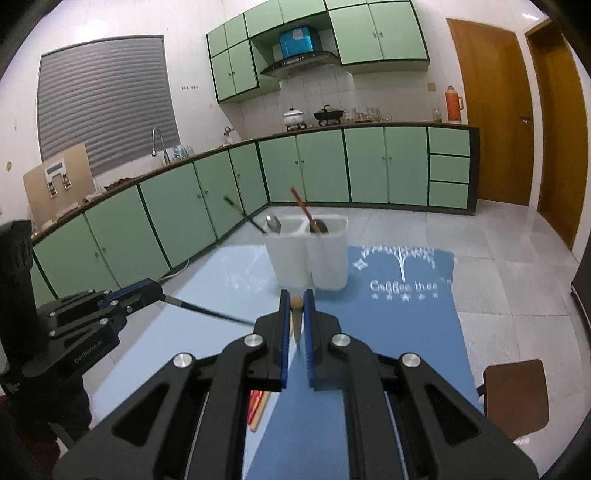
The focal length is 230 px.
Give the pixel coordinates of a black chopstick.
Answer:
(207, 310)

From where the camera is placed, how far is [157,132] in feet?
5.309

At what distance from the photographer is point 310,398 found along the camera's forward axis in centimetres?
23.9

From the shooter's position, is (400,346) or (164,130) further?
(164,130)

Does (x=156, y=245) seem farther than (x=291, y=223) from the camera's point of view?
Yes

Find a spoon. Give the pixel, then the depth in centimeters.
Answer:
(273, 223), 43.7 centimeters

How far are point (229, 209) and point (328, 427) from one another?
1.968m

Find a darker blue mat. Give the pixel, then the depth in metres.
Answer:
[406, 332], 0.297 metres

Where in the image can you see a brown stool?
(515, 395)

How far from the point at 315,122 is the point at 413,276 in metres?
2.411

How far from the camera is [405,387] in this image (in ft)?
0.180

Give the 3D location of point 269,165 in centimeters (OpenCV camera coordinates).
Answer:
(-28.0, -81.1, 229.4)

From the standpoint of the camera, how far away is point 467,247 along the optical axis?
47.96 inches

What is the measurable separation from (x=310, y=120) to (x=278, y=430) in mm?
2699

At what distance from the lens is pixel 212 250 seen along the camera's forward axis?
181.4 cm

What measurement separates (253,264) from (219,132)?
2449mm

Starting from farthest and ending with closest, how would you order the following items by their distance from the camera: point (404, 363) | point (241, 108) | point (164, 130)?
1. point (241, 108)
2. point (164, 130)
3. point (404, 363)

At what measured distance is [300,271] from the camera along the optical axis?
0.426 meters

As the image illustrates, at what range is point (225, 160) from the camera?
188.1cm

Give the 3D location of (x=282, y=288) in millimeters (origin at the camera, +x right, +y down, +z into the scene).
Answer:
(-29, 94, 452)

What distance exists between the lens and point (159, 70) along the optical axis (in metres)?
1.492
